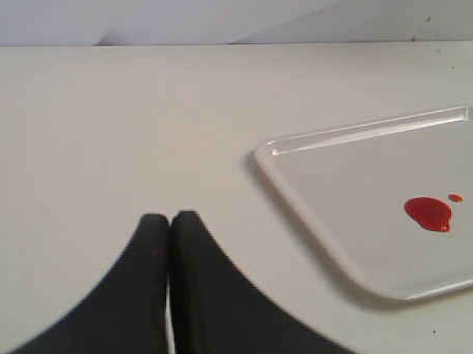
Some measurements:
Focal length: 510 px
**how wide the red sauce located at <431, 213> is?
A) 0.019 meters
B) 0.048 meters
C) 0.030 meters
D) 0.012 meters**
C

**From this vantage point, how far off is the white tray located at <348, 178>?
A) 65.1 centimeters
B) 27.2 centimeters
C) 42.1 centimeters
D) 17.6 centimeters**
C

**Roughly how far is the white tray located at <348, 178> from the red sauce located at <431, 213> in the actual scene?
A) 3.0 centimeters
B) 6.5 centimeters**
B

